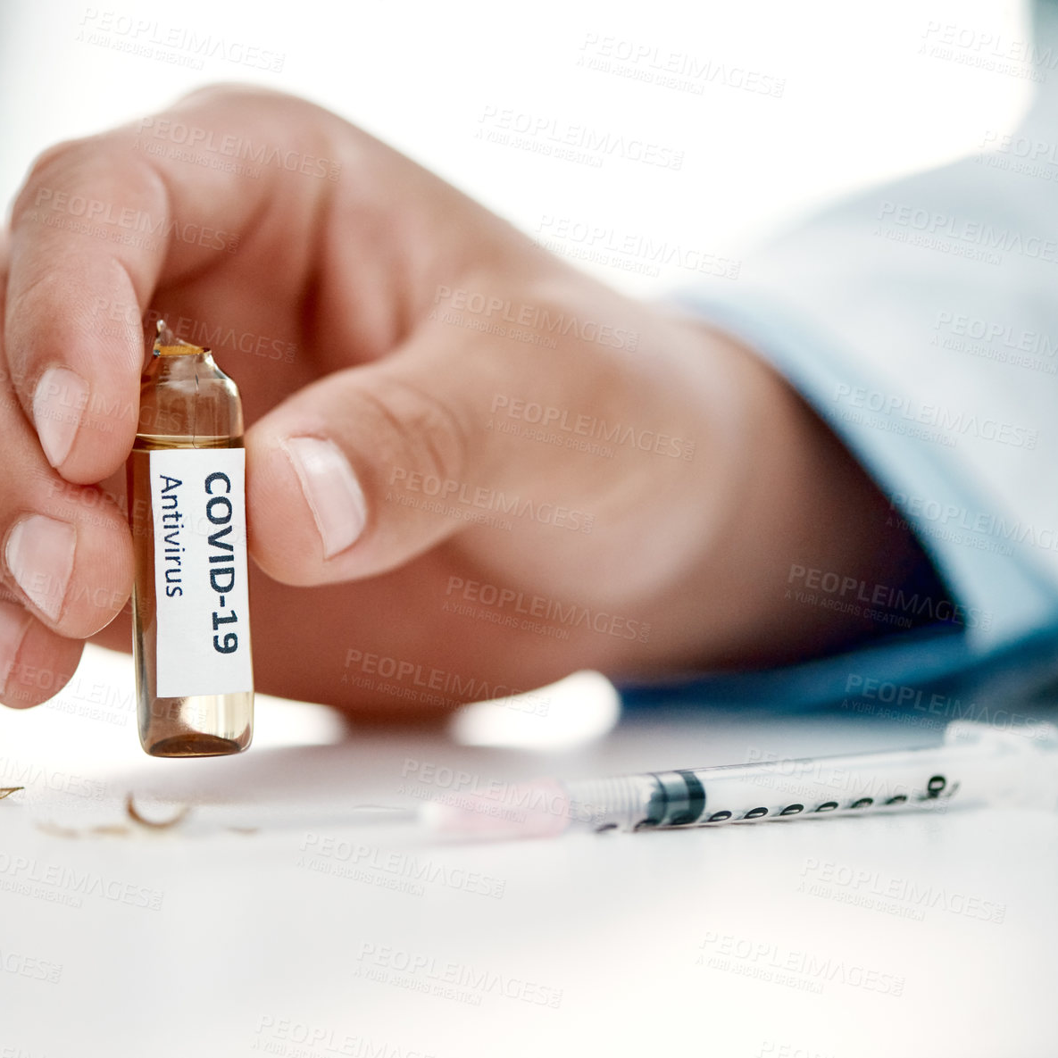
### Report the longest visible dimension of the glass ampoule. [cm] Answer in JSON.
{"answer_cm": 4.5}

### How wide is the glass ampoule where the fingers would close on it in cm? Answer in JSON.
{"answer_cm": 1.1}

### Measure the straight-line distance from the glass ampoule located at [189, 555] to the syringe located at [828, 783]. [cm] Answer in JSON.
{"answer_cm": 7.5}

